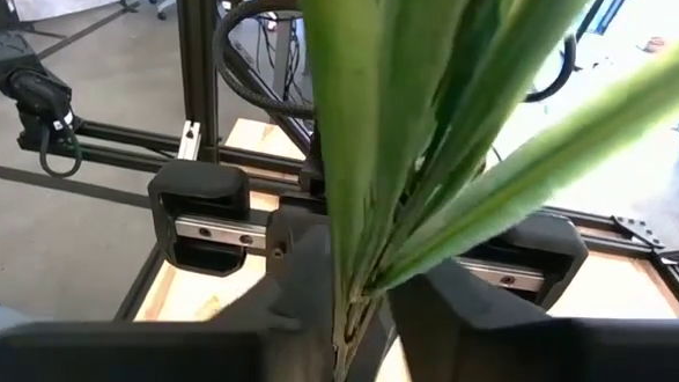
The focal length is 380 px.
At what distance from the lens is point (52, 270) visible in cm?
131.4

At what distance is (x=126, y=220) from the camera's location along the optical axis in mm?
1539

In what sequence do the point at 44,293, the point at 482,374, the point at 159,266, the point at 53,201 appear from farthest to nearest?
the point at 53,201
the point at 44,293
the point at 159,266
the point at 482,374

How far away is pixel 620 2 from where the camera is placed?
3577mm

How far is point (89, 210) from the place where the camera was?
5.049 feet

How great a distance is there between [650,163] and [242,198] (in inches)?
136.99

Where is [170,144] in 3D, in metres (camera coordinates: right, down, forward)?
(-0.271, -0.075, 0.593)

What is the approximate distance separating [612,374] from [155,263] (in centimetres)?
49.5

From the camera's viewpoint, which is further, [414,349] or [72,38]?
[72,38]

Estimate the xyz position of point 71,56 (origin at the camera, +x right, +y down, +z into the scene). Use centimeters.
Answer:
(-180.3, -90.5, 242.6)

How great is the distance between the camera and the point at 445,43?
0.220ft

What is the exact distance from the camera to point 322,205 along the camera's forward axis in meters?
0.164

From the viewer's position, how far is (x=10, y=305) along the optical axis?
1197mm

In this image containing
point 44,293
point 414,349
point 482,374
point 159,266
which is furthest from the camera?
point 44,293

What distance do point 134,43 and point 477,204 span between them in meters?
3.243

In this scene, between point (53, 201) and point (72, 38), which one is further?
point (72, 38)

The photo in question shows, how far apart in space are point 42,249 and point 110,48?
5.994 ft

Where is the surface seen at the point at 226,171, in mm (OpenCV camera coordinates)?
(-51, -9, 166)

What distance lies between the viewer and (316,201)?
0.546ft

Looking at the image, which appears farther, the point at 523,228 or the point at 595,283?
the point at 595,283

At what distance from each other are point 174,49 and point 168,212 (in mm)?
3009

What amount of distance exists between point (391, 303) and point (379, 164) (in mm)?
40

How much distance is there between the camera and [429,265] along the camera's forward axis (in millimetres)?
79
